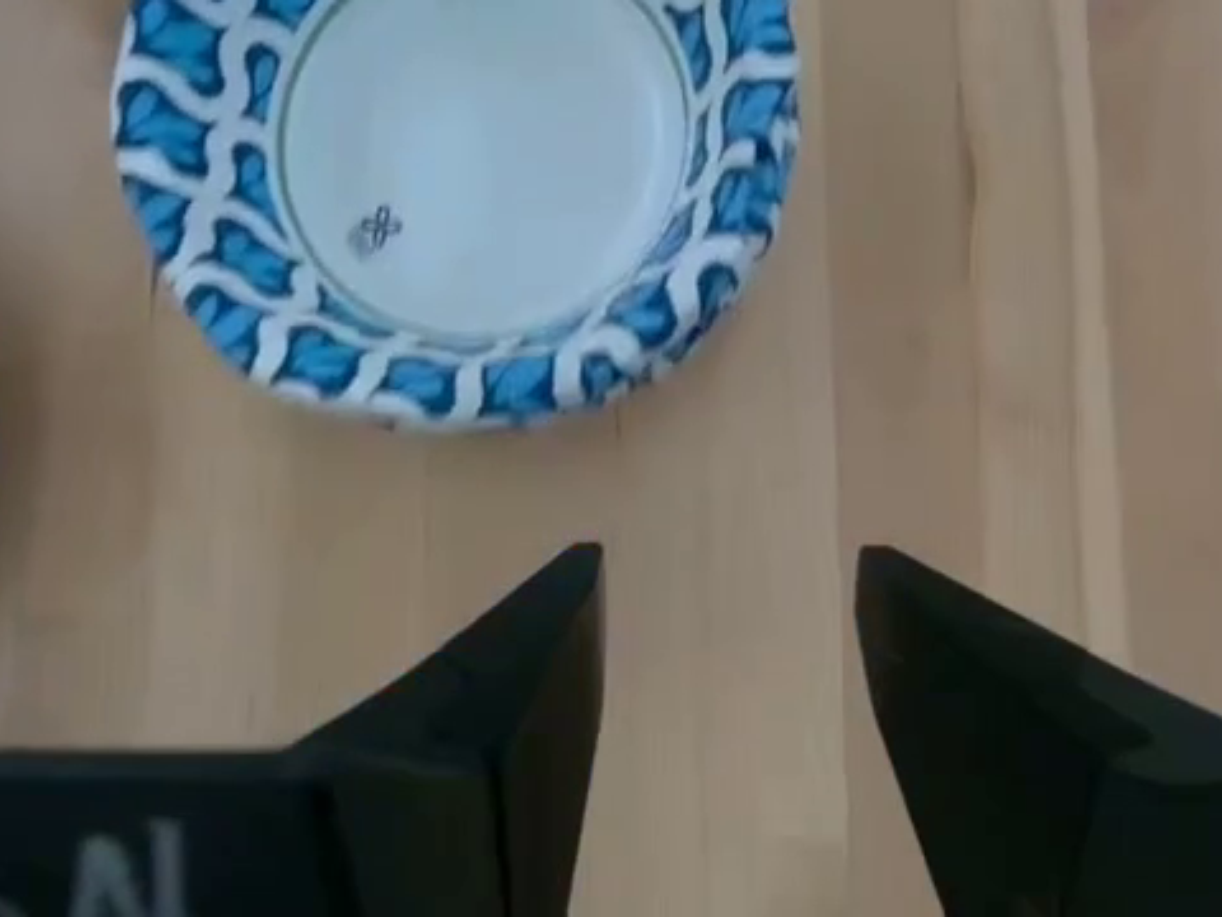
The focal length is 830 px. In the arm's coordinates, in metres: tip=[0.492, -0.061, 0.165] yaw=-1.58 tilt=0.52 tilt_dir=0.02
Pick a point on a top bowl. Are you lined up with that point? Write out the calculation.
Top bowl: at (454, 189)
Going straight down, the gripper lands at: (677, 595)
Gap right in the picture ≈ -0.076 m
Gap up in the picture ≈ 0.136 m
Picture right, in the arm's axes = (cos(yaw), sin(yaw)) = (cos(-1.58), sin(-1.58)) = (-0.009, -1.000)
Picture up, in the arm's axes = (-sin(yaw), cos(yaw)) = (1.000, -0.009)
Move = gap right × picture right + gap up × picture up = -0.076 × (-0.009, -1.000) + 0.136 × (1.000, -0.009) = (0.137, 0.075) m
Goal = tip + move = (0.492, -0.061) + (0.137, 0.075) = (0.629, 0.014) m
Length of the move = √(0.137² + 0.075²) = 0.156 m
Lined up (within 0.02 m)? 0.156 ≥ 0.02, so no
